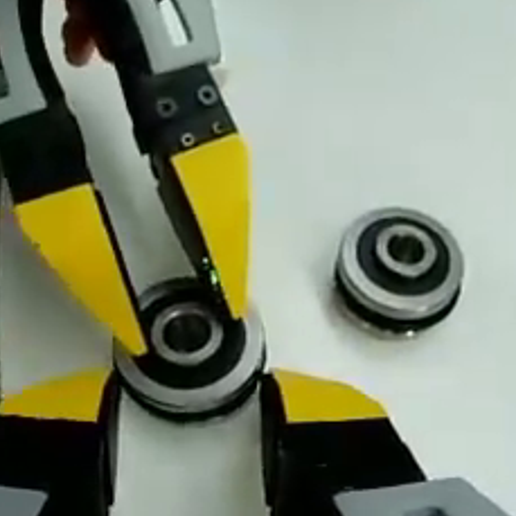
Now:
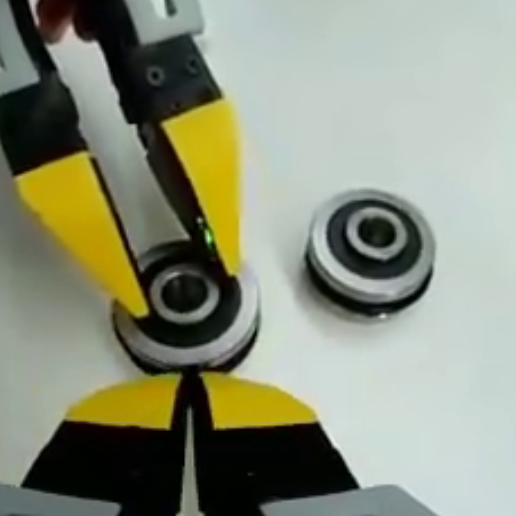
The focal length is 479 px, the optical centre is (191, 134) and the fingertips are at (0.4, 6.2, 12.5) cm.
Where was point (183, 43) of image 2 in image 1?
[198, 73]
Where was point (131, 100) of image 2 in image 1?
[143, 130]
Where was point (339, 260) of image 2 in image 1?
[368, 276]
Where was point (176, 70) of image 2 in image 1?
[189, 102]
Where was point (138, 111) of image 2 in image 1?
[149, 142]
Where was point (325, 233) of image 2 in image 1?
[355, 250]
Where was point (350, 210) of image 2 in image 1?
[379, 227]
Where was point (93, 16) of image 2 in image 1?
[112, 41]
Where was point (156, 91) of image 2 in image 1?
[166, 123]
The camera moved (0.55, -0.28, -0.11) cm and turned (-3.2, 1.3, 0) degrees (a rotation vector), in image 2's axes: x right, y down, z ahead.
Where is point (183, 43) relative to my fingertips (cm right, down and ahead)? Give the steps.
Same point in image 1: (198, 73)
Lens distortion: small
Without the rotation = (198, 73) rotated by (3.2, -1.3, 0) degrees = (187, 46)
Parallax in x = 187 - 183 = 4 px, too small to triangulate
Depth ≈ 13.6 cm
Right of the camera = (x - centre x) * depth / focal length = (183 - 191) * 13.6 / 479 = -0.2 cm
Down from the camera = (y - centre y) * depth / focal length = (43 - 134) * 13.6 / 479 = -2.6 cm
Offset = (right, down, depth) - fingertips = (-0.2, -2.6, 13.6) - (0.4, 6.2, 12.5) = (-0.6, -8.8, 1.1) cm
Between the fingers? no
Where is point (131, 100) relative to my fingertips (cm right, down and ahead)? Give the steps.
Same point in image 1: (143, 130)
Lens distortion: small
Without the rotation = (143, 130) rotated by (3.2, -1.3, 0) degrees = (132, 103)
Parallax in y = 103 - 100 = 3 px, too small to triangulate
Depth ≈ 13.6 cm
Right of the camera = (x - centre x) * depth / focal length = (131 - 191) * 13.6 / 479 = -1.7 cm
Down from the camera = (y - centre y) * depth / focal length = (100 - 134) * 13.6 / 479 = -1.0 cm
Offset = (right, down, depth) - fingertips = (-1.7, -1.0, 13.6) - (0.4, 6.2, 12.5) = (-2.1, -7.2, 1.1) cm
Between the fingers? no
